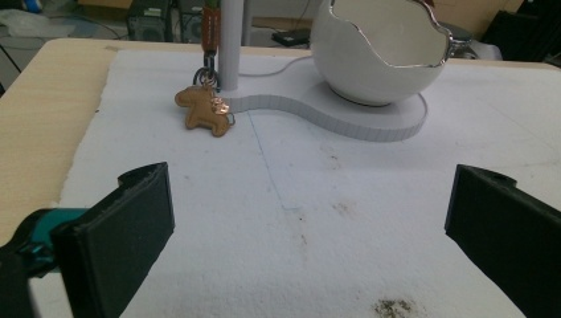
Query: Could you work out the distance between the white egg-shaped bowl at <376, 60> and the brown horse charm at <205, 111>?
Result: roughly 0.152 meters
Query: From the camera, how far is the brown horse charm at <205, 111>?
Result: roughly 0.251 meters
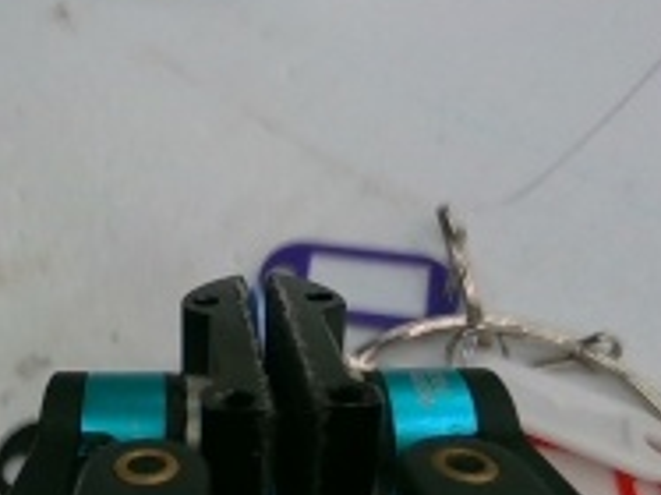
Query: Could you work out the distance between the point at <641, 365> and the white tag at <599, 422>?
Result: roughly 0.024 meters
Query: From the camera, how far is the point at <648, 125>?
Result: roughly 0.236 meters
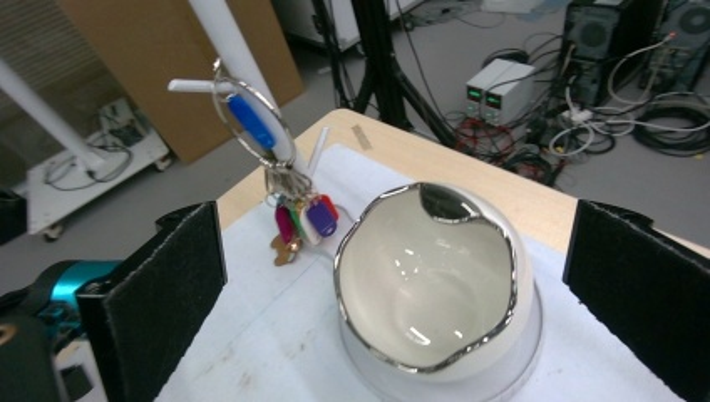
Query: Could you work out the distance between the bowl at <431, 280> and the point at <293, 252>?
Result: roughly 0.153 meters
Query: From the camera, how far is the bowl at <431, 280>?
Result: roughly 0.305 meters
